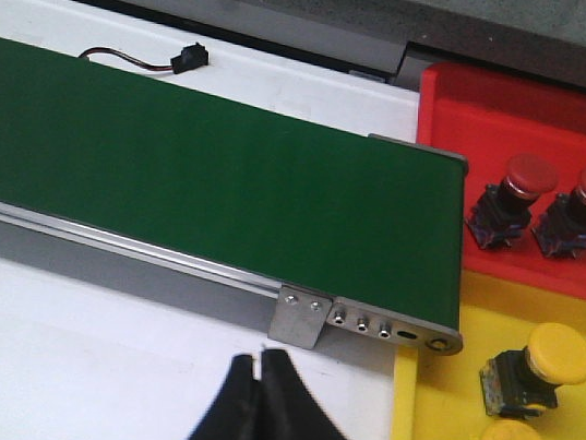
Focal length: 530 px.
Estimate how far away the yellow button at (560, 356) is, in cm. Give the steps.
Actual span: about 3.5 cm
Edge pixels: (560, 323), (560, 383)
Span in the image = 383 - 323 = 60 px
Distance = focal length * actual span / span in the image = 530 * 3.5 / 60 = 30.9 cm
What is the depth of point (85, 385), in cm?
35.0
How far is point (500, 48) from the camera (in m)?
0.491
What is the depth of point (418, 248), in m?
0.353
